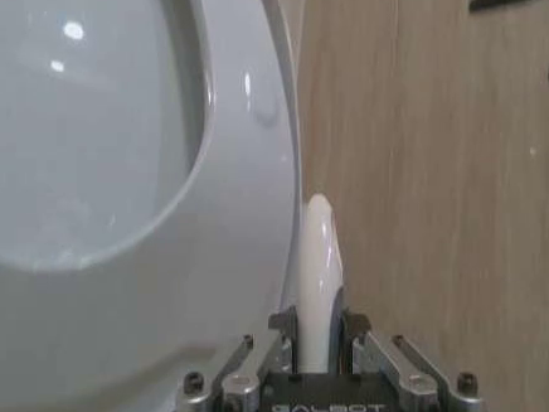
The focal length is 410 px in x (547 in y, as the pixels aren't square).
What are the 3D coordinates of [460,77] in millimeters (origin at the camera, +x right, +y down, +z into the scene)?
(272, -141, 572)

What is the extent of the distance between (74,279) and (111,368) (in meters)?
0.054

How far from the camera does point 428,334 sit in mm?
558

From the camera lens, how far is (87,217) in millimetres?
308

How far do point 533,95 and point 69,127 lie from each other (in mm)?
515

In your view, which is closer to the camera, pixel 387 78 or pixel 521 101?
pixel 521 101

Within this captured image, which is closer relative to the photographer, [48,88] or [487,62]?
[48,88]

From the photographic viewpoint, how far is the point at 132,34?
36.5 cm

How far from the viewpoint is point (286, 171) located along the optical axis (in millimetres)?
343

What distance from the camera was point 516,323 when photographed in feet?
1.534

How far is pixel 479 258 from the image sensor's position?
20.20 inches

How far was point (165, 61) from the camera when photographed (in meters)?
0.377

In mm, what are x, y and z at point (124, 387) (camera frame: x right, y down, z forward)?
(-99, 90, 276)

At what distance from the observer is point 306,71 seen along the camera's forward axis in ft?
2.846

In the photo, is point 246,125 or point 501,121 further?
point 501,121

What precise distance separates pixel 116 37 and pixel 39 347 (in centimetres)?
20.5

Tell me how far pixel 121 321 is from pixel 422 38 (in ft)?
1.855

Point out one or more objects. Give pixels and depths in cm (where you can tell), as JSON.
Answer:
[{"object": "toilet brush", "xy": [317, 256], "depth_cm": 18.0}, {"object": "ring", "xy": [236, 141]}]
